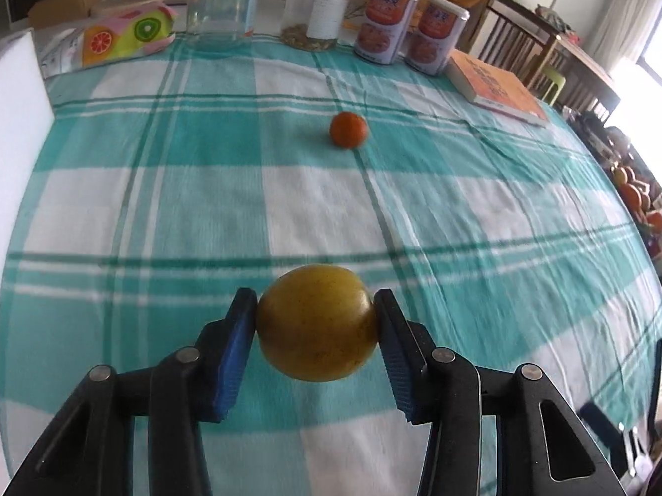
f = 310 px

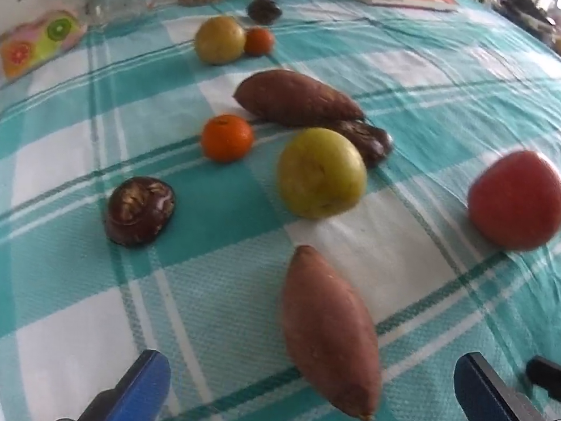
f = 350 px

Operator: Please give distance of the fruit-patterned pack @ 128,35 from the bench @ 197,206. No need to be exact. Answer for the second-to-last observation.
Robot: about 259 millimeters
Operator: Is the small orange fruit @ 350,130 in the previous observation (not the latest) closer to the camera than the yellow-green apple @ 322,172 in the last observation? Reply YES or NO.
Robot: NO
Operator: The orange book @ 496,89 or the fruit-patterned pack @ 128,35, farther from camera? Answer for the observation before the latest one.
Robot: the orange book
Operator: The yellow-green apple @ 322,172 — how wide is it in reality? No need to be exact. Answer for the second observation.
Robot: about 48 millimeters
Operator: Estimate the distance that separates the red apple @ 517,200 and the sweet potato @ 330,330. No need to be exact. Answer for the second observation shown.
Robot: about 133 millimeters
